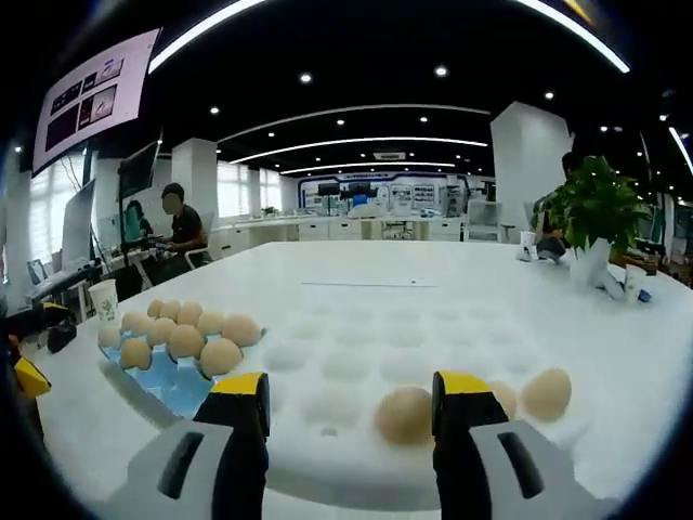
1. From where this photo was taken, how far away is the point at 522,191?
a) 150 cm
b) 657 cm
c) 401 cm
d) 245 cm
d
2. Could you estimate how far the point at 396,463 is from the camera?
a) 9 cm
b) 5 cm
a
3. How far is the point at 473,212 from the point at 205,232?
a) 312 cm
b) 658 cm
a
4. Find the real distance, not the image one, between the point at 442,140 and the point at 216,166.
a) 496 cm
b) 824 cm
a
